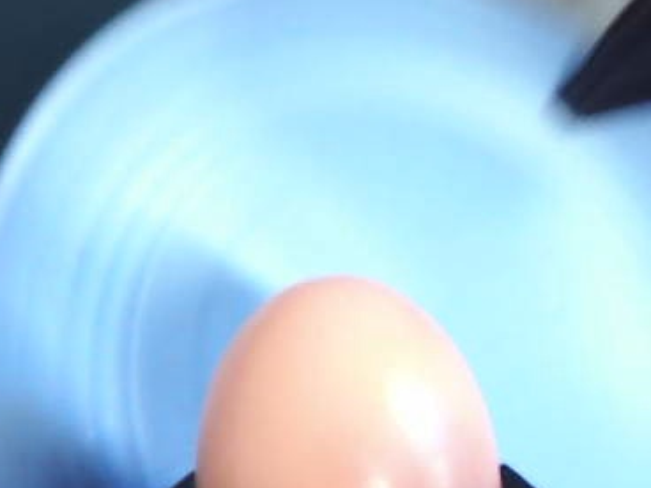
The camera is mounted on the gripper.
Question: Give me the range from the camera to point (153, 432).
A. 671 millimeters
B. 203 millimeters
C. 369 millimeters
Answer: B

Question: Give me the range from the camera to point (395, 485).
A. 158 millimeters
B. 90 millimeters
C. 52 millimeters
D. 276 millimeters
Answer: B

Question: Give me the range from the camera to point (425, 481).
A. 92 millimeters
B. 167 millimeters
C. 305 millimeters
Answer: A

Question: Give me the range from the camera to point (556, 225).
A. 119 millimeters
B. 247 millimeters
C. 514 millimeters
Answer: B

